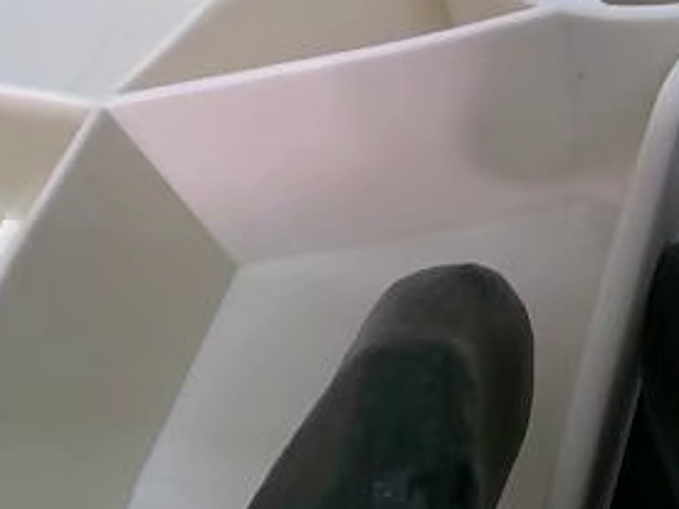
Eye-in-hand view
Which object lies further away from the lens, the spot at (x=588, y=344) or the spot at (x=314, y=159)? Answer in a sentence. Of the spot at (x=588, y=344) and the spot at (x=314, y=159), the one sitting further away is the spot at (x=314, y=159).
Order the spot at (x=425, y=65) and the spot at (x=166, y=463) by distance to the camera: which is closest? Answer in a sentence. Between the spot at (x=425, y=65) and the spot at (x=166, y=463), the one closer to the camera is the spot at (x=425, y=65).
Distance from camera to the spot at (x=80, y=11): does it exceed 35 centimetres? No
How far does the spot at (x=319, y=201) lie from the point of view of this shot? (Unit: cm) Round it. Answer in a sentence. In camera coordinates, the spot at (x=319, y=201) has a depth of 13 centimetres.
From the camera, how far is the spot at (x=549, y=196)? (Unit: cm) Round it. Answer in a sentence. Looking through the camera, the spot at (x=549, y=196) is about 13 centimetres away.
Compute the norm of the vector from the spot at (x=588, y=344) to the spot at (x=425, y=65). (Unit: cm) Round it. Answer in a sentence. The straight-line distance between the spot at (x=588, y=344) and the spot at (x=425, y=65) is 4 centimetres.
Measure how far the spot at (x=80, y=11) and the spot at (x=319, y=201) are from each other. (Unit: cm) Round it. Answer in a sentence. A straight line from the spot at (x=80, y=11) to the spot at (x=319, y=201) would be 7 centimetres long.
